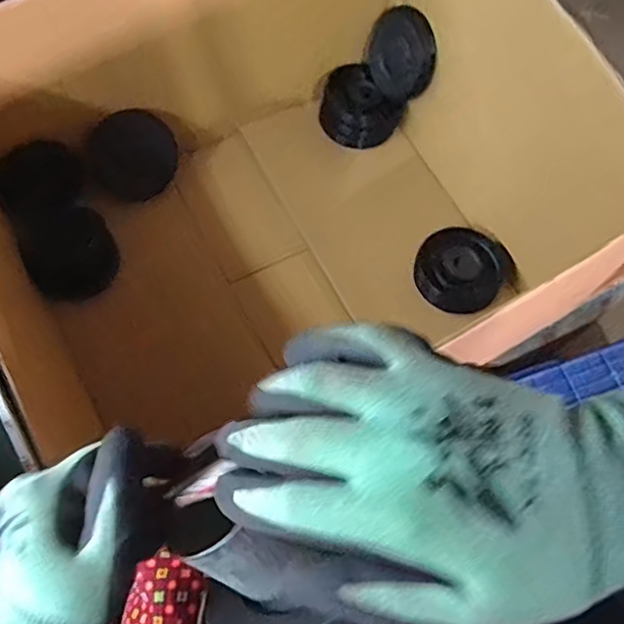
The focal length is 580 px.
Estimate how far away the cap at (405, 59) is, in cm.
108.8
